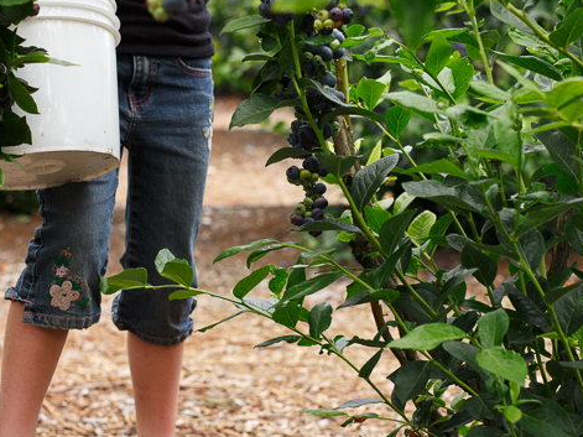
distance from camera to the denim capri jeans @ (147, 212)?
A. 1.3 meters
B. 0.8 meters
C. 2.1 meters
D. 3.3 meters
C.
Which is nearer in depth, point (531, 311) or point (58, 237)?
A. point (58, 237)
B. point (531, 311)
B.
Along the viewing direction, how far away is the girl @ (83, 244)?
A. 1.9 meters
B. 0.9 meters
A.
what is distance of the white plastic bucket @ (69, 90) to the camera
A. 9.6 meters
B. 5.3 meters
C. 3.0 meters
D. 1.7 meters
D.
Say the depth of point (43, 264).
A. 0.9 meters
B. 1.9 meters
B.
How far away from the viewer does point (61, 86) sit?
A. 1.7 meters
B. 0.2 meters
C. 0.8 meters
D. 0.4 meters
A.
